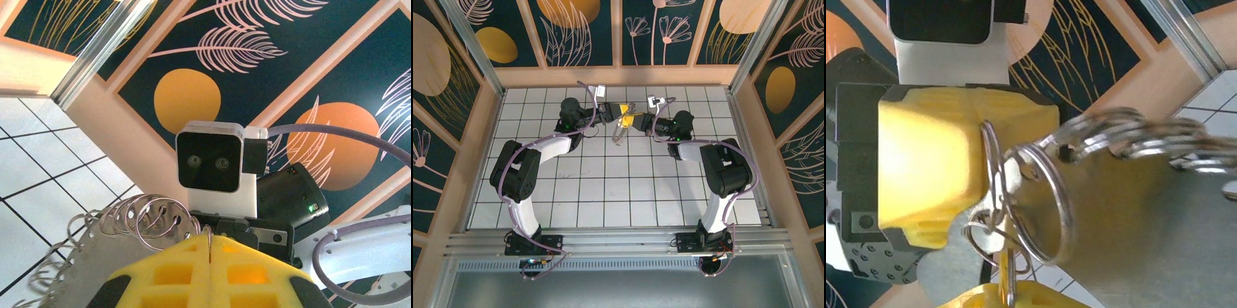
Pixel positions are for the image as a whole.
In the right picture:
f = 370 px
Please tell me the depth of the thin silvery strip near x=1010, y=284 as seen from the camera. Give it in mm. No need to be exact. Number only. 81
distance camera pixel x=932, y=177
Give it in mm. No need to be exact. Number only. 82
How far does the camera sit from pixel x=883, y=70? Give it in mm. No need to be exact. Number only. 227
